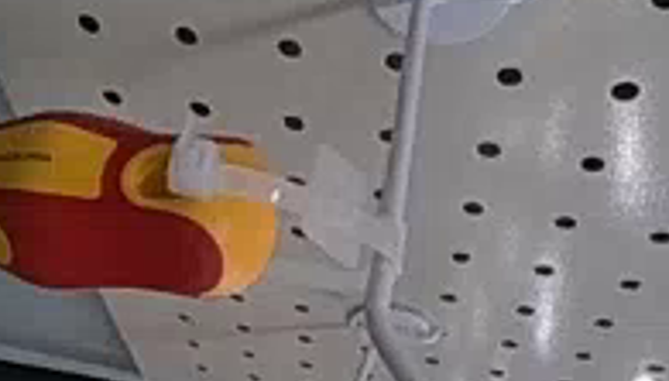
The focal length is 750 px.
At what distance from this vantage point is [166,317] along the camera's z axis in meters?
0.349

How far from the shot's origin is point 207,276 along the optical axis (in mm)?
118

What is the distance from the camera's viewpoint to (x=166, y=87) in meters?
0.222

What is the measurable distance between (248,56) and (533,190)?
94 millimetres

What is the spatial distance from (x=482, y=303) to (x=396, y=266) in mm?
168

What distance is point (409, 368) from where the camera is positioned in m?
0.114

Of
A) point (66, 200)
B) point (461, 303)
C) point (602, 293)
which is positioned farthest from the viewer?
point (461, 303)

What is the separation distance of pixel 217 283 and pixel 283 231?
15.1 centimetres

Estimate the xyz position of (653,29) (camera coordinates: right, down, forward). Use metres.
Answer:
(0.073, -0.037, 0.176)

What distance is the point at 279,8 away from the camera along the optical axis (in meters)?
0.191

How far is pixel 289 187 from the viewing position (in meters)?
0.118

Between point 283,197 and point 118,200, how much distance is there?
0.088 feet

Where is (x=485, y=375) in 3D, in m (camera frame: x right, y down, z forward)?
(0.067, 0.083, 0.334)

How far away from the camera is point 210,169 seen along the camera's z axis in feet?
0.368

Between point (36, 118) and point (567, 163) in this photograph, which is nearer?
point (36, 118)

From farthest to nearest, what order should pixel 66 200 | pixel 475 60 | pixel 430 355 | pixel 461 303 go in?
pixel 430 355, pixel 461 303, pixel 475 60, pixel 66 200

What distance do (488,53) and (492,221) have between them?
7.1 cm

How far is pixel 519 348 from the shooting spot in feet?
1.012

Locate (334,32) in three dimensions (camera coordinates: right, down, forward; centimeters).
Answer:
(0.0, -4.1, 19.3)

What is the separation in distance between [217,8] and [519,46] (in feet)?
0.253

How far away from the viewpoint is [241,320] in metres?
0.335

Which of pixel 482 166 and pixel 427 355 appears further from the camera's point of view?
pixel 427 355
